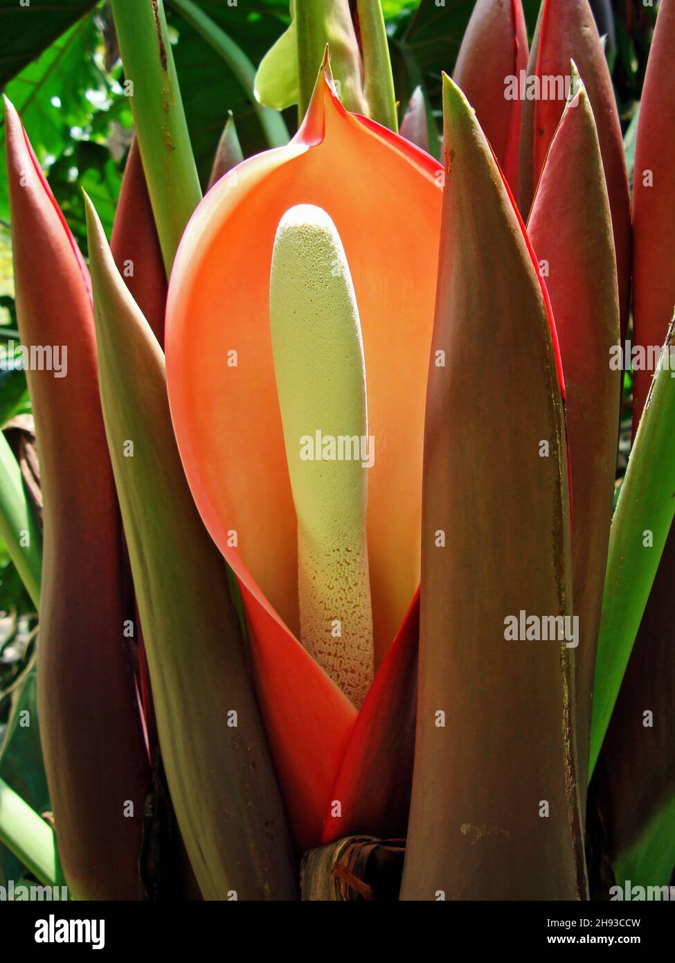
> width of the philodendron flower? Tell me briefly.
The philodendron flower: about 0.056 m.
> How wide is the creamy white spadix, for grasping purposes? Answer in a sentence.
My estimate is 0.019 m.
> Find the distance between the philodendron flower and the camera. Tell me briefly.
Looks like 0.339 m.
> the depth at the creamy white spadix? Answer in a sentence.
I'd estimate 0.304 m.
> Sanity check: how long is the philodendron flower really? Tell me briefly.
Looks like 0.181 m.
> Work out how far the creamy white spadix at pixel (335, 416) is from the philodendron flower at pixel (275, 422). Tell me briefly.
Approximately 0.039 m.
